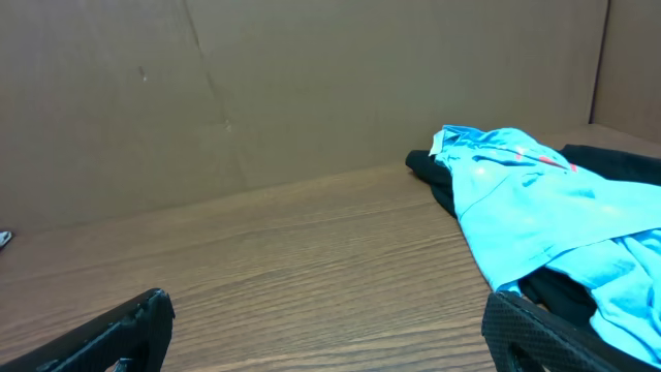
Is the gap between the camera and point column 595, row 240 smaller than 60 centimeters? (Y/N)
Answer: Y
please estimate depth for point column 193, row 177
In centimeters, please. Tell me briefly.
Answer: The depth of point column 193, row 177 is 62.0 centimeters.
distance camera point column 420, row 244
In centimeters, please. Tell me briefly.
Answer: In this image, the depth of point column 420, row 244 is roughly 40.6 centimeters.
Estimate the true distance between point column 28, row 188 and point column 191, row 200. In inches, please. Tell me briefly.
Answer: Going straight from point column 28, row 188 to point column 191, row 200 covers 11.3 inches.
